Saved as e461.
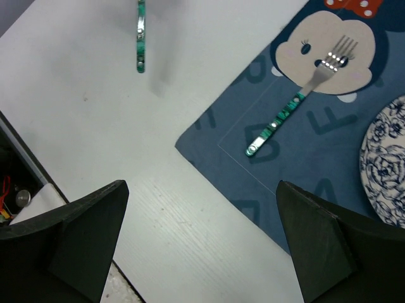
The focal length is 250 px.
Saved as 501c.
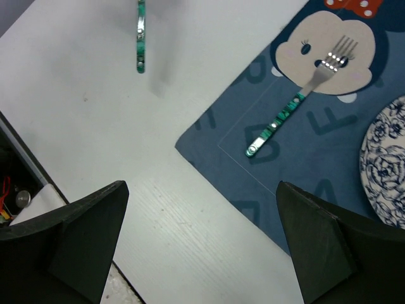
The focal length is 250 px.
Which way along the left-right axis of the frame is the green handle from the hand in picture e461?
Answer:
Right
